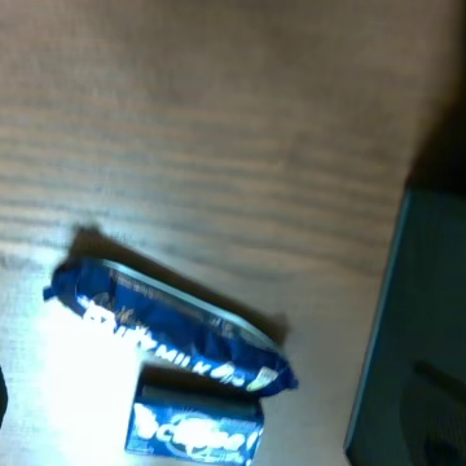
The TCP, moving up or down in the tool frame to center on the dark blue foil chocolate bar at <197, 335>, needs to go 3.0 inches down.
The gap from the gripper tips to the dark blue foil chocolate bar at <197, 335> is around 5.2 inches.
